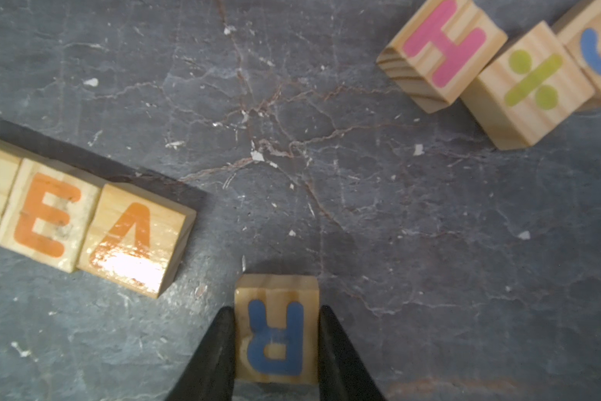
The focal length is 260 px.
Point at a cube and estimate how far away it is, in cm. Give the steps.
Pixel: (51, 204)
Edges: (9, 199), (88, 225)
Span in the image = √((88 − 9)² + (225 − 199)²) = 83 px
Actual span ≈ 2.9 cm
Distance = focal length × actual span ÷ span in the image = 260 × 2.9 ÷ 83 = 9.1 cm
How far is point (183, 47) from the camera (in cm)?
10.4
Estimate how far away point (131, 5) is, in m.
0.104
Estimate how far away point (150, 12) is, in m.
0.104
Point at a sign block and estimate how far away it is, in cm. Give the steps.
Pixel: (531, 88)
Edges: (499, 56), (554, 128)
Span in the image = √((554 − 499)² + (128 − 56)²) = 91 px
Actual span ≈ 3.0 cm
Distance = focal length × actual span ÷ span in the image = 260 × 3.0 ÷ 91 = 8.6 cm
